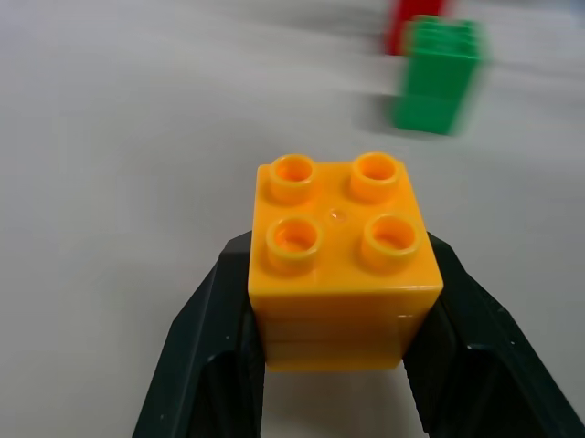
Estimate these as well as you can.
Q: Quick check: width of the green cube at (438, 77)? I need it in centimeters. No need to be exact. Digits only.
A: 3
Q: I'm curious how long the green cube at (438, 77) is. I need it in centimeters. No need to be exact. Digits only.
A: 5
Q: Which is at a greater distance from the camera, the green cube at (438, 77) or the yellow cube at (343, 256)?
A: green cube
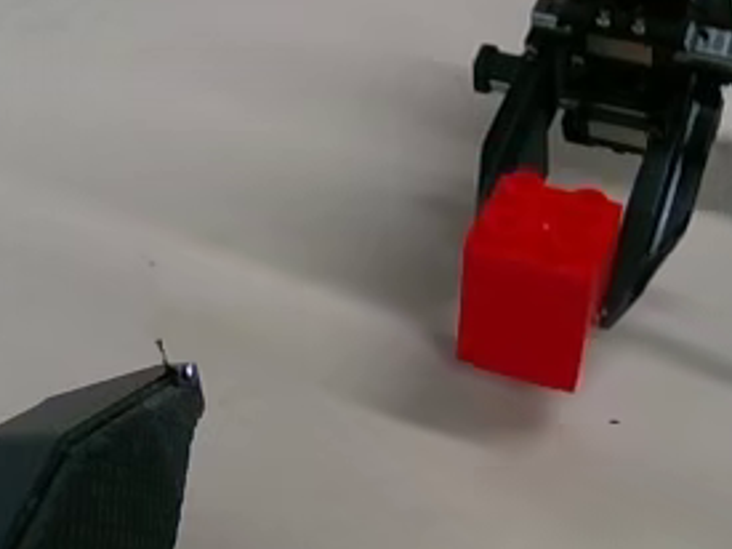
Q: Quick check: width of the red cube? I need it in centimeters. No need to be exact. Digits only.
A: 3
Q: I'm curious how long the red cube is. I need it in centimeters. No need to be exact. Digits only.
A: 5
